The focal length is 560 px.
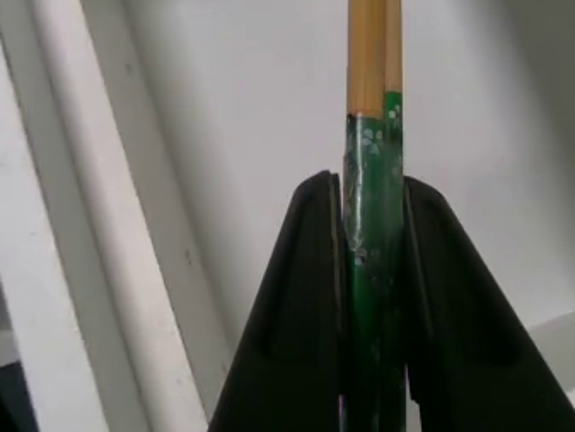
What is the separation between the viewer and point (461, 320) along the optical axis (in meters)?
0.087

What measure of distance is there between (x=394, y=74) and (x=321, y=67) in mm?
261

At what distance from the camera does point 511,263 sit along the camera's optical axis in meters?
0.336

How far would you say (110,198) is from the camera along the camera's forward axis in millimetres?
194

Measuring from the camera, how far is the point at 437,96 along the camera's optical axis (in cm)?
35.8

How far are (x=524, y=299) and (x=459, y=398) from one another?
0.936 ft

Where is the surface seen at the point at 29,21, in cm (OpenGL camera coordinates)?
(-8.8, 6.7, -19.6)

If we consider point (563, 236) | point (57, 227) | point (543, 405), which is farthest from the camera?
point (563, 236)

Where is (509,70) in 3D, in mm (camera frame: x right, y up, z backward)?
(147, 97, -362)

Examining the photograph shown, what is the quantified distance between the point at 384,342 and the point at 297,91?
0.277 metres

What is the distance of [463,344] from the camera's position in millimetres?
83

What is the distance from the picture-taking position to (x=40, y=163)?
0.169 meters

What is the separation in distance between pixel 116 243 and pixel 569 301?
270 millimetres

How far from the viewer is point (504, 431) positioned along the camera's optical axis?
7.0 cm

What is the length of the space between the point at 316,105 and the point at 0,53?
0.694ft

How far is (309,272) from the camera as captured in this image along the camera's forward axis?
0.316 ft

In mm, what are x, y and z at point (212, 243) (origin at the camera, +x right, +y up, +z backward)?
(-44, -16, -334)

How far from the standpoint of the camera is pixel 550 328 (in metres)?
0.314

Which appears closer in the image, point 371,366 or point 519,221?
point 371,366

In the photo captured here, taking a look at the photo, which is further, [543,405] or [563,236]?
[563,236]

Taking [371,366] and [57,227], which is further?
[57,227]

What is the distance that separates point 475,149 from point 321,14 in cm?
13.4

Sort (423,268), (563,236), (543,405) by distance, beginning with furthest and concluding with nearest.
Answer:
1. (563,236)
2. (423,268)
3. (543,405)
